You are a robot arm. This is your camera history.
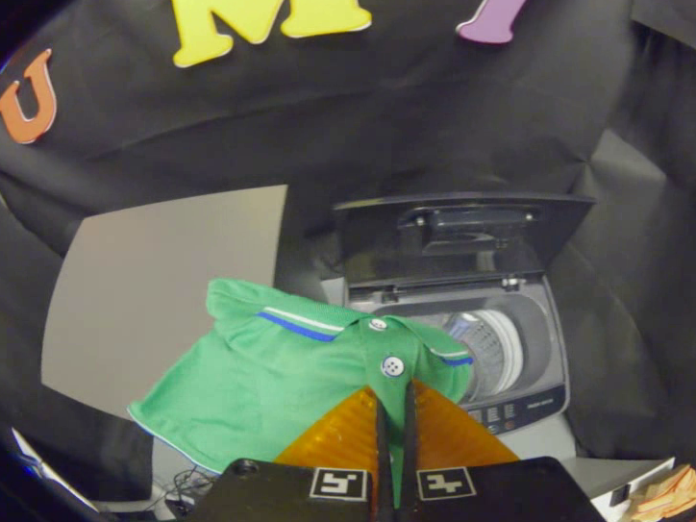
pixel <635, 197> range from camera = 49.2 cm.
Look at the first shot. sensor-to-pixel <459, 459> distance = 7.0 cm.
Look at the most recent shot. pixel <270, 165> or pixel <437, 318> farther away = Pixel <270, 165>.
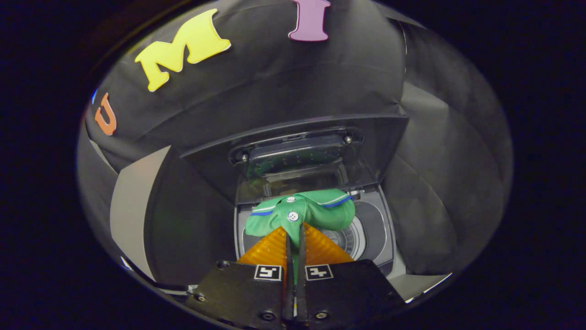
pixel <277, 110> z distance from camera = 57.1 cm.
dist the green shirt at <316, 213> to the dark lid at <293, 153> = 10.5 cm.
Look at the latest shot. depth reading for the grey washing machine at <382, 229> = 28.0 cm.
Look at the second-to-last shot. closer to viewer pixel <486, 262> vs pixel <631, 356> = Pixel <486, 262>.
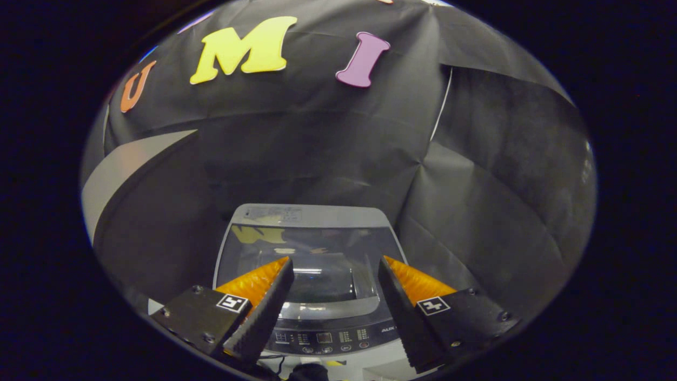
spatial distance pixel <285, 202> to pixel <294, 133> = 40.8 cm.
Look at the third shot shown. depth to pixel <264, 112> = 52.2 cm.
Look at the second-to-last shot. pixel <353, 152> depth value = 22.9 cm.
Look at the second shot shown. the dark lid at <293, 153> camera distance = 21.0 cm.
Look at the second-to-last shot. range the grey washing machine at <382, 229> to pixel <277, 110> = 60.4 cm.
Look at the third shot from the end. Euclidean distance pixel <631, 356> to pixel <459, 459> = 95.6 cm.
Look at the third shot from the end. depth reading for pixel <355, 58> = 46.6 cm.
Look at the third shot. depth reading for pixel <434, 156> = 61.7 cm.
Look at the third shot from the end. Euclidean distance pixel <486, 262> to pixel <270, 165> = 56.8 cm.
